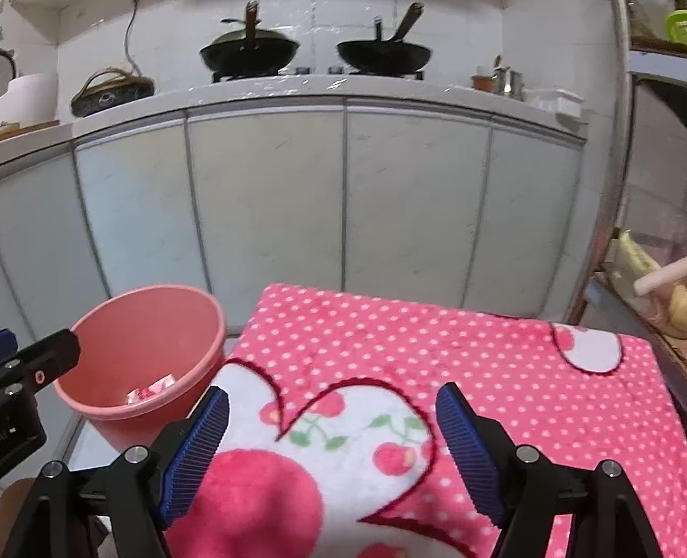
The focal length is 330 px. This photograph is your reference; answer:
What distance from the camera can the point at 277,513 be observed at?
0.550ft

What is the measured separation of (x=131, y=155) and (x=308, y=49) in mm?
816

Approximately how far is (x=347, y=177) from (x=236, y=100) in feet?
1.120

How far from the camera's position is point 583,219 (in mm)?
843

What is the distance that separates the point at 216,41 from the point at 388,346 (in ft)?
3.292

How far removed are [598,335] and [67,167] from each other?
3.914 feet

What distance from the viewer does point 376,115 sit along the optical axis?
724 mm

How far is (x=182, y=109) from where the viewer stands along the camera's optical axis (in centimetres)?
65.6

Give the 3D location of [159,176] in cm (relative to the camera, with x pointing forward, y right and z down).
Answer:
(72.9, -48.0, -27.8)

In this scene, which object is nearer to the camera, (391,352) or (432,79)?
(391,352)

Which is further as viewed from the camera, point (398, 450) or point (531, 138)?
point (531, 138)

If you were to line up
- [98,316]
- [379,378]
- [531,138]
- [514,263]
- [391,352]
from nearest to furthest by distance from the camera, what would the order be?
[379,378] < [391,352] < [98,316] < [531,138] < [514,263]

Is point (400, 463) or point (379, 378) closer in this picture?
point (400, 463)

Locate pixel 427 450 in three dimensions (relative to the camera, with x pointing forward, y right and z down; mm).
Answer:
(216, 65, 128)

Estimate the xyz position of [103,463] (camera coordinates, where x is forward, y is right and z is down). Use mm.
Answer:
(558, -610, 460)

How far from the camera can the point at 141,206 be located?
75.8cm

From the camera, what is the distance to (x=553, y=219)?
2.961 ft

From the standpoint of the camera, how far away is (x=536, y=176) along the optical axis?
2.715ft

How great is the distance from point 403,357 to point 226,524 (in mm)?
215

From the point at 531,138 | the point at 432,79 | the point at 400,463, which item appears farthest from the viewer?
the point at 432,79

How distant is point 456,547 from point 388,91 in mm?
827

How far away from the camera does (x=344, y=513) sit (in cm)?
17.2

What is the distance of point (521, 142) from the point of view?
2.536ft
